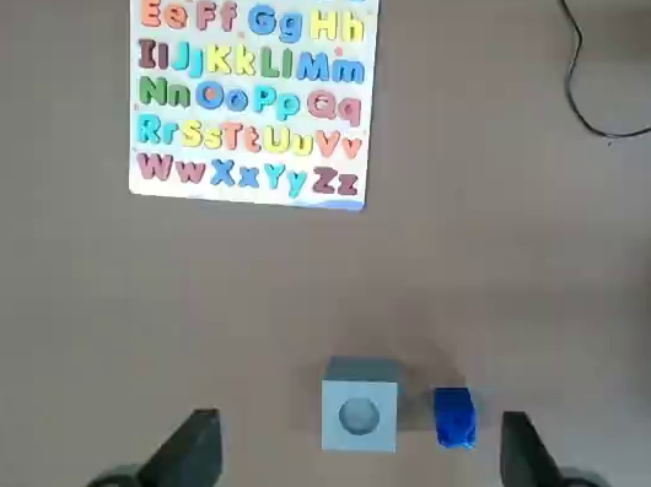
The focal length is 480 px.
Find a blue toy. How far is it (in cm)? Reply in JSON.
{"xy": [453, 407], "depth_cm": 59.6}
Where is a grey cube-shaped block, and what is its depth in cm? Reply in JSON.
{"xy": [358, 385], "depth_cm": 56.8}
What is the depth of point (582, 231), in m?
0.61
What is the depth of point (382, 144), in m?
0.60
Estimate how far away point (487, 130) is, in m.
0.59
